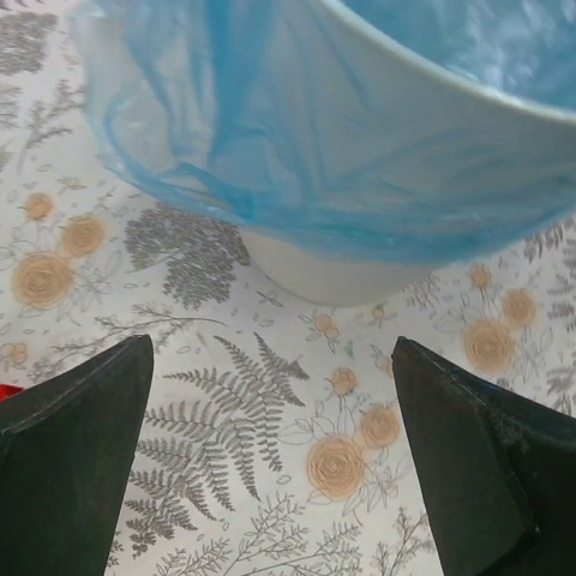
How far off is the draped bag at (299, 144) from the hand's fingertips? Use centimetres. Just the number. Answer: 7
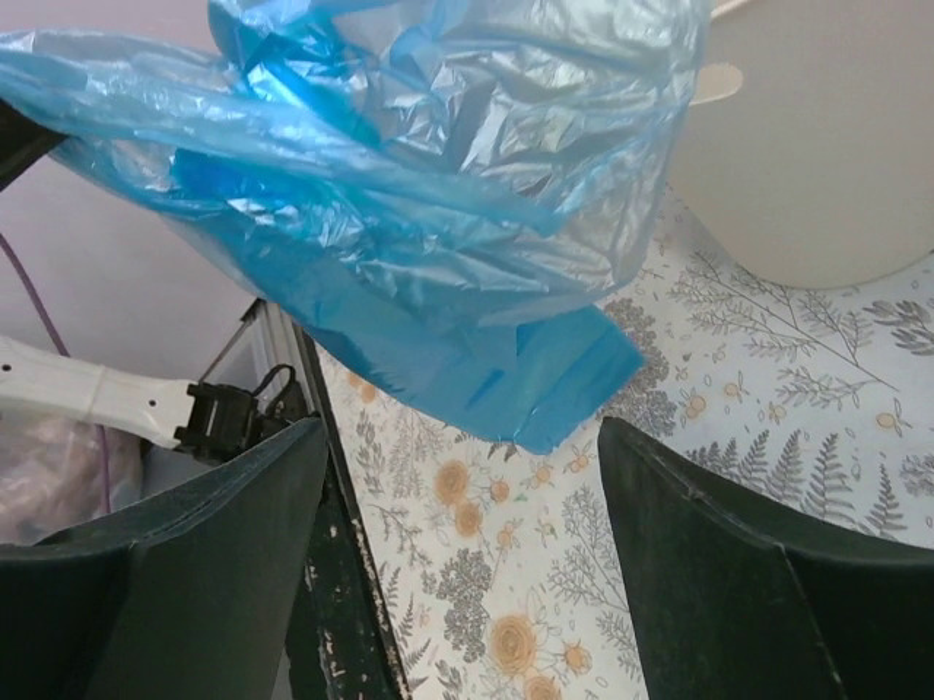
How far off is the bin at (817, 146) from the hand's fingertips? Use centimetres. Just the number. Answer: 21
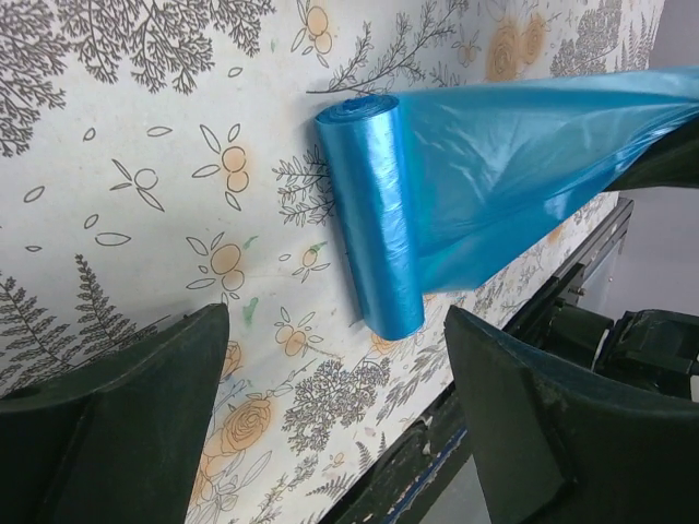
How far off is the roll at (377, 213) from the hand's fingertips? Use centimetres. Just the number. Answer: 5
